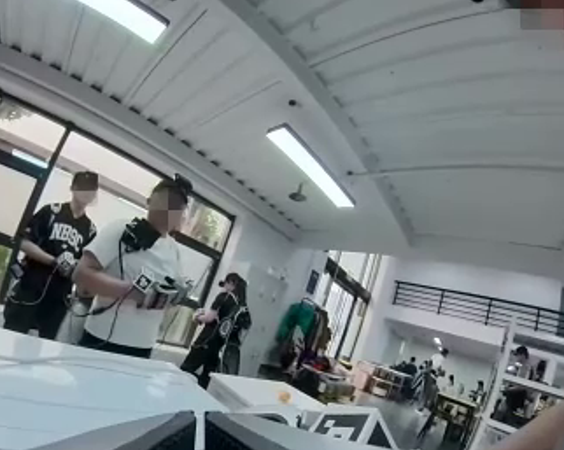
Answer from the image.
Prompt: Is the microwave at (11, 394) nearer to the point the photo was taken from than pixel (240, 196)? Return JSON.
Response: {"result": true}

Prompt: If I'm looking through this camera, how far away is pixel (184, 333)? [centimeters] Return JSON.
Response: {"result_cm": 358.0}

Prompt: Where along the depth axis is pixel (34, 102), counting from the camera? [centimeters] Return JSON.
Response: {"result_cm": 206.0}

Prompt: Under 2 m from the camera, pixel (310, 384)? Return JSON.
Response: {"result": false}

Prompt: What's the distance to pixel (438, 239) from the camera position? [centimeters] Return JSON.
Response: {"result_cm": 347.0}

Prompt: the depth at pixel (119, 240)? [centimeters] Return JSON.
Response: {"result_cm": 102.9}

